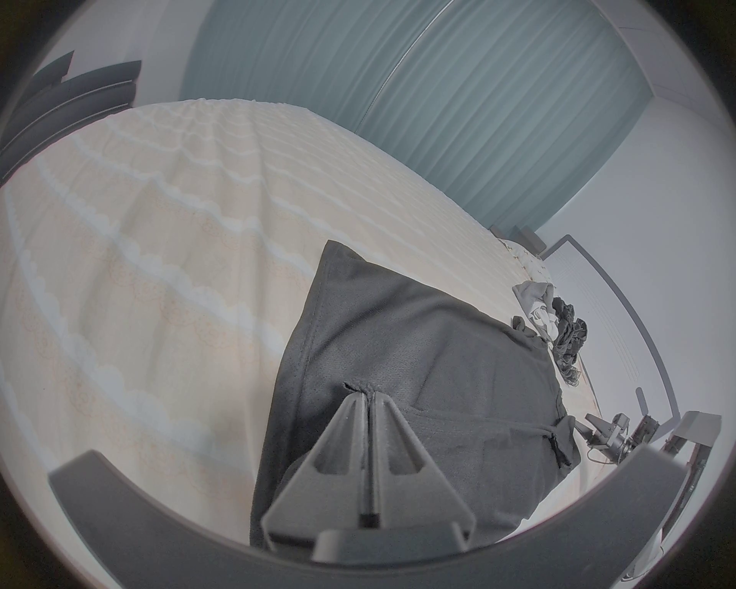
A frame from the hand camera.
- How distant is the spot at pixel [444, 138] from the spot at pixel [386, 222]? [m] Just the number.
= 1.344
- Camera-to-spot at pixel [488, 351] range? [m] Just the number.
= 0.242
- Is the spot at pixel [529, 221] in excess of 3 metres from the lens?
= No.
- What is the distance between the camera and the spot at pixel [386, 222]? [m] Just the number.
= 0.338
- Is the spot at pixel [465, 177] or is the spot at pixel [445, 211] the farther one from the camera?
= spot at pixel [465, 177]
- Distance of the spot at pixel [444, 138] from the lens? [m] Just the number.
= 1.116
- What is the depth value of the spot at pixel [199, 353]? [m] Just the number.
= 0.092
